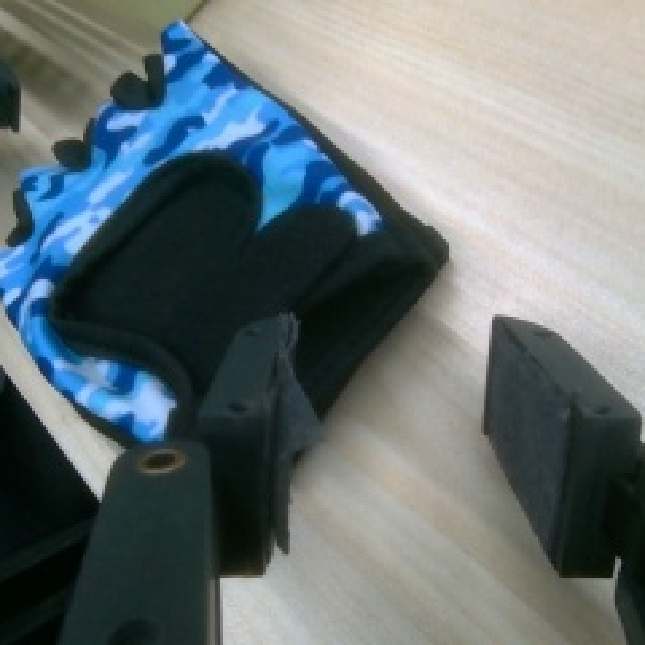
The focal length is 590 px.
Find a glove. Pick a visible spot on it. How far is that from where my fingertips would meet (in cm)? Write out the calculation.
Where the fingertips would meet: at (383, 356), depth ≈ 11.2 cm
Glove: at (205, 221), depth ≈ 14.0 cm
Ahead = object depth − fingertip depth = 14.0 − 11.2 = 2.8 cm
Right of the fingertips ≈ -4.0 cm
Down from the fingertips ≈ -3.1 cm
Straight-line distance = √(ahead² + right² + down²) = √(2.8² + (-4.0)² + (-3.1)²) = 5.8 cm
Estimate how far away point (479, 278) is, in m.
0.136
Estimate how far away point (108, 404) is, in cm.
10.9
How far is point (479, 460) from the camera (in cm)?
12.1
